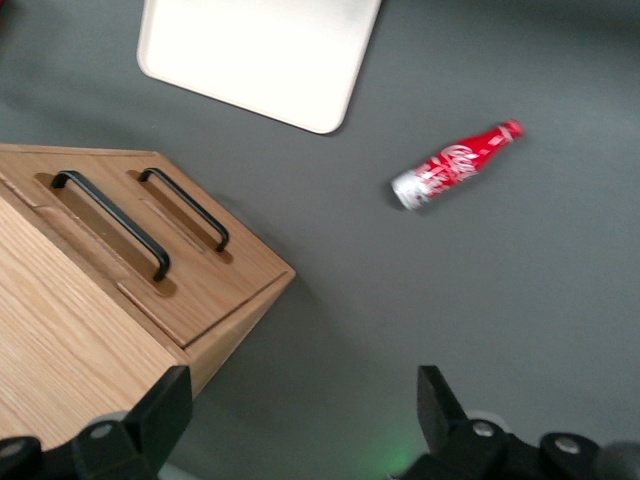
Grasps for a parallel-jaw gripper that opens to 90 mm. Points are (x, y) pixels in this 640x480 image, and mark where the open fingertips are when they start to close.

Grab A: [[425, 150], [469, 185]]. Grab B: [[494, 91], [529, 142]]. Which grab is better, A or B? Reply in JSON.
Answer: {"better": "A", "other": "off_balance"}

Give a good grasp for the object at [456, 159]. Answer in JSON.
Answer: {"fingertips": [[443, 141], [468, 184]]}

